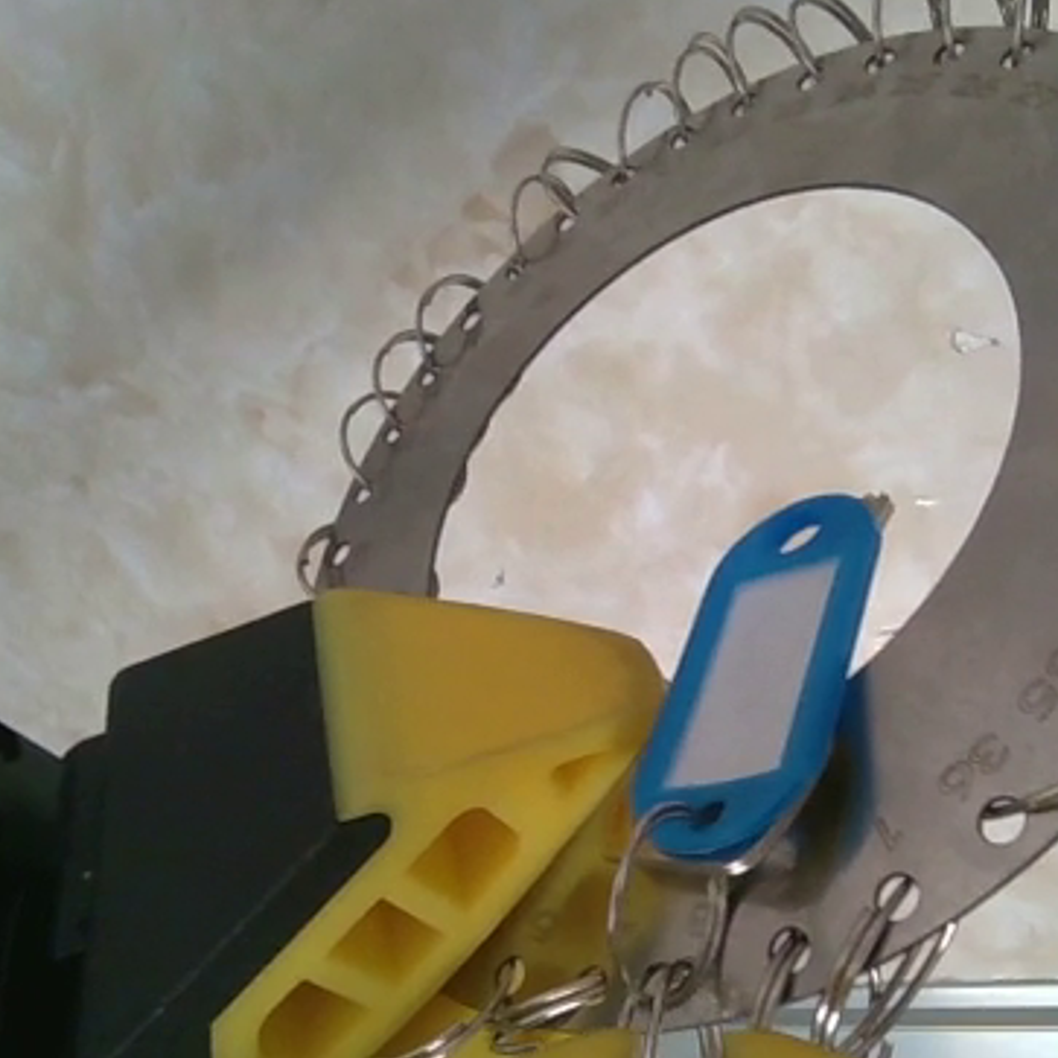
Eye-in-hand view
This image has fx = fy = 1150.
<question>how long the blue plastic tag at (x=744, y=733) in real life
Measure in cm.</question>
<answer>4.2 centimeters</answer>
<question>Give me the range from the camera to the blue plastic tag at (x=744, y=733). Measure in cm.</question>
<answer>11.4 centimeters</answer>
